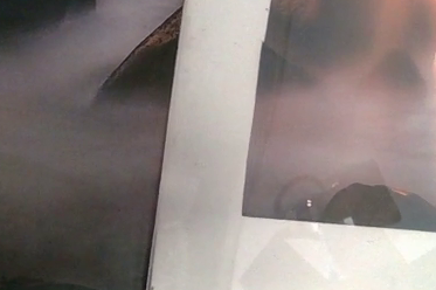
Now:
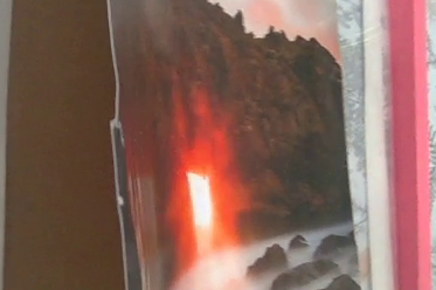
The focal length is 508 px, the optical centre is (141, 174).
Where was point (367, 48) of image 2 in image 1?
out of view
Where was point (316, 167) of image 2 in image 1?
out of view
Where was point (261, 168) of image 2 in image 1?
out of view
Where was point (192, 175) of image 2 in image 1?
out of view
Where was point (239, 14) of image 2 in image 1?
out of view
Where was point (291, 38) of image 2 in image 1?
out of view
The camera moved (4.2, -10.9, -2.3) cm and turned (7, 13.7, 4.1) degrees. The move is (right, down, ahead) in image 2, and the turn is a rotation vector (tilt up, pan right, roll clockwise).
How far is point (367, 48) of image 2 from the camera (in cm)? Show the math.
Match in image 1: out of view, so can't triangulate
Depth by eye: about 34.2 cm
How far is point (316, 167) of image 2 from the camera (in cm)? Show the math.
Match in image 1: out of view, so can't triangulate
Depth by eye: about 29.4 cm
